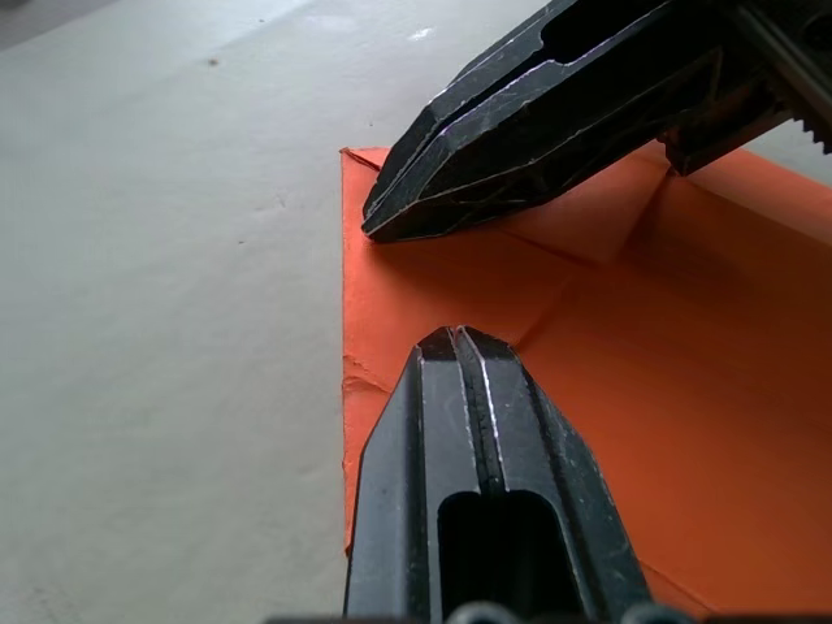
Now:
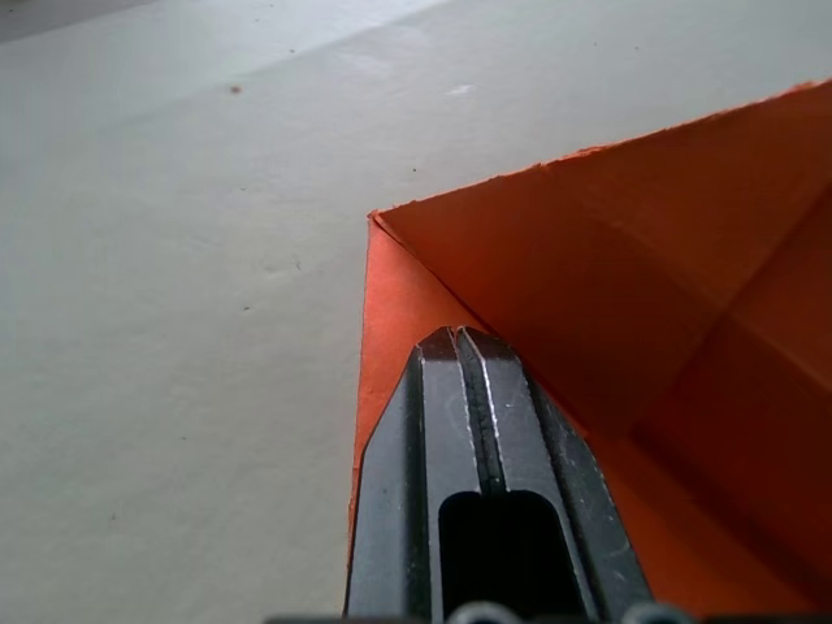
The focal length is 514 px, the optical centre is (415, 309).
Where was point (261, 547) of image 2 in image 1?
[269, 425]
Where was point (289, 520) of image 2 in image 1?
[290, 402]
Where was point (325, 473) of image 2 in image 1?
[318, 363]
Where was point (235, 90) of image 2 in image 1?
[213, 62]
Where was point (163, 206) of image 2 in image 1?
[160, 168]
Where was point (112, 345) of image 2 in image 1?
[129, 285]
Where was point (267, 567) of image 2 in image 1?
[274, 439]
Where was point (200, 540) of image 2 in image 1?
[218, 424]
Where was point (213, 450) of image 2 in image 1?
[222, 356]
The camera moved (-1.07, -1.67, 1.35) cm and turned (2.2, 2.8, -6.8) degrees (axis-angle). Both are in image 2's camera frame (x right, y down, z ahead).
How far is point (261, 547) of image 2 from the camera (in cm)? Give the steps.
In image 1: (269, 425)
Lens distortion: small
Corrected for the turn = (269, 425) rotated by (-2.2, -2.8, 6.8) degrees = (226, 428)
Parallax in y = 428 - 547 = -119 px
Pixels from centre = 428 - 309 = 119 px
Depth = (focal length · move down - pixels from centre · move ahead) / parallax = (514 · (-1.67) - 119 · 1.35) / (-119) = (-858.38 - 160.65) / (-119) = -1019.03 / (-119) = 8.6 cm
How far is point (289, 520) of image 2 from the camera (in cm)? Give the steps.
In image 1: (290, 402)
Lens distortion: small
Corrected for the turn = (290, 402) rotated by (-2.2, -2.8, 6.8) degrees = (250, 407)
Parallax in y = 407 - 520 = -113 px
Pixels from centre = 407 - 309 = 98 px
Depth = (focal length · move down - pixels from centre · move ahead) / parallax = (514 · (-1.67) - 98 · 1.35) / (-113) = (-858.38 - 132.3) / (-113) = -990.68 / (-113) = 8.8 cm
